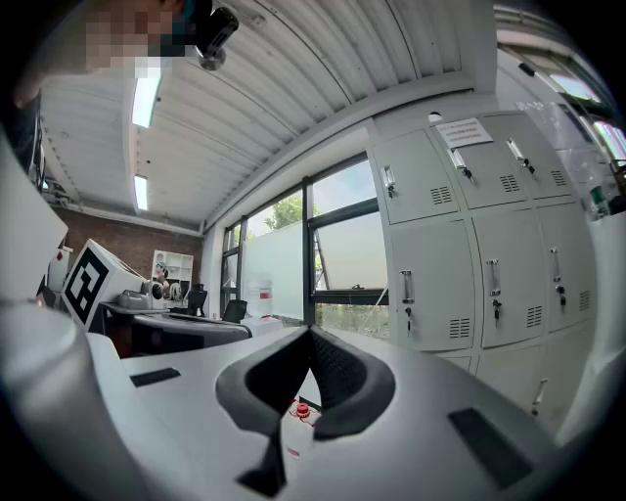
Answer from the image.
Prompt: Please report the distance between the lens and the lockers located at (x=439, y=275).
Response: Maybe 1.2 ft.

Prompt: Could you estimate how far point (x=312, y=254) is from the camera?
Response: Its depth is about 5.4 ft.

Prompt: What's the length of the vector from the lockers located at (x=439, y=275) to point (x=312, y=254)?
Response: 4.3 ft

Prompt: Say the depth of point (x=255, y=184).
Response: About 6.7 ft from the camera.

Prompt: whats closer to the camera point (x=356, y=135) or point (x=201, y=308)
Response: I'd say point (x=356, y=135).

